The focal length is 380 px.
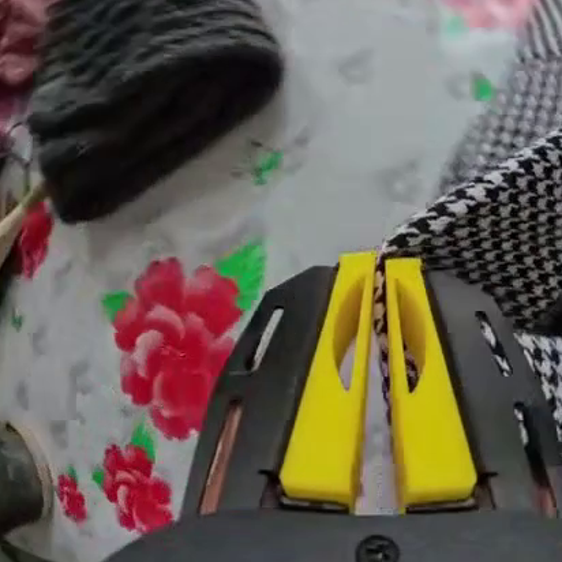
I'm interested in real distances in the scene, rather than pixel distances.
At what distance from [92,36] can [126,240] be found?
0.279 meters

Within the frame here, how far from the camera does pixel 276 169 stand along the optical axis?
1.418ft

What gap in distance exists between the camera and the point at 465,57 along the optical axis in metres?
0.339

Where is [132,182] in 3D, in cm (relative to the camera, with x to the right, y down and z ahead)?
(-20.5, -12.8, 50.4)

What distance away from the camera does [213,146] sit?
18.74 inches

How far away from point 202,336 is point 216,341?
2.1 cm

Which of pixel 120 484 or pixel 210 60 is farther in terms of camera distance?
pixel 120 484

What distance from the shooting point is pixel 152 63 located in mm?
380

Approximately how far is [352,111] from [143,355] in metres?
0.400

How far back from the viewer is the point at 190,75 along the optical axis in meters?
0.392

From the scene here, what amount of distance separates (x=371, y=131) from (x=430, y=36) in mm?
139

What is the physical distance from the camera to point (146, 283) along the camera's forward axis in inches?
19.97

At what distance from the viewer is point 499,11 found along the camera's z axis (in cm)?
32.1

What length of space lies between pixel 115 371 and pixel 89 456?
167mm

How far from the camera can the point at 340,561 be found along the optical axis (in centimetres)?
4.8

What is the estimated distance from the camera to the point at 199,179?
1.577 ft

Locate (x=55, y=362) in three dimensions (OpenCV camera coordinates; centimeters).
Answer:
(-38.5, 13.5, 59.9)

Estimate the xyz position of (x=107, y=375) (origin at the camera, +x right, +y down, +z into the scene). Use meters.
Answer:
(-0.257, 0.135, 0.536)

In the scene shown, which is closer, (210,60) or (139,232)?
(210,60)

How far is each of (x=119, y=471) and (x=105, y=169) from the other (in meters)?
0.416
